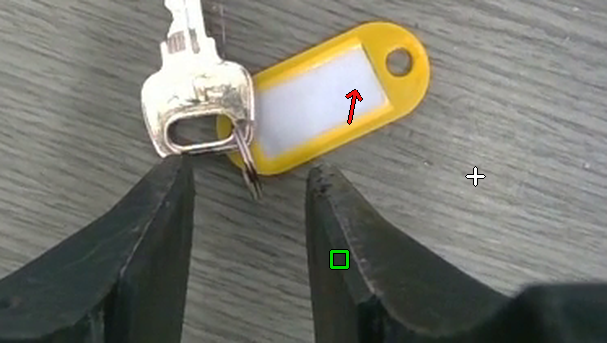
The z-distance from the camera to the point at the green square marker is 9.6 centimetres.
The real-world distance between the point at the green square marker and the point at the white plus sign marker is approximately 7.5 centimetres.
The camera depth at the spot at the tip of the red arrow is 15.4 centimetres.
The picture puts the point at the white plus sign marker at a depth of 16.1 centimetres.
